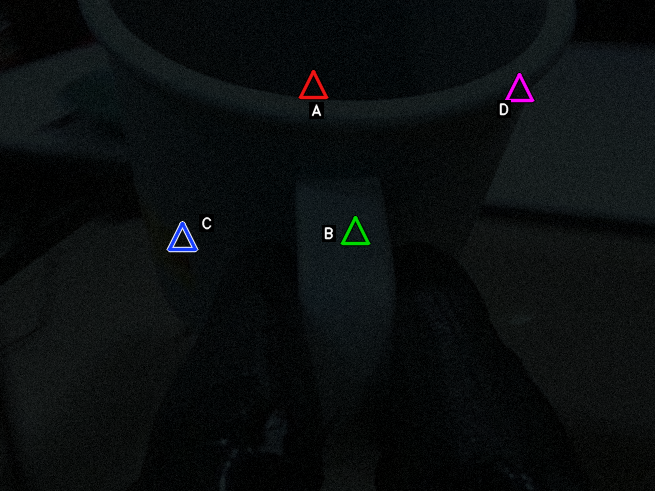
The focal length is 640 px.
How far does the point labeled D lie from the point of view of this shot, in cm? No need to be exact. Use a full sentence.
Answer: From where the picture was taken, the point labeled D is about 9 cm away.
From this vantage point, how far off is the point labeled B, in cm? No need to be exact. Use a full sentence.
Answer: From the lens, the point labeled B is about 8 cm away.
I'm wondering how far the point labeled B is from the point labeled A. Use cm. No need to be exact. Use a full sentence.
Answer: The point labeled A and the point labeled B are 9 cm apart.
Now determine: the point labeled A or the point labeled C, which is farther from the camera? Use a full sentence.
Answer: Of the point labeled A and the point labeled C, the more distant from the viewpoint is the point labeled A.
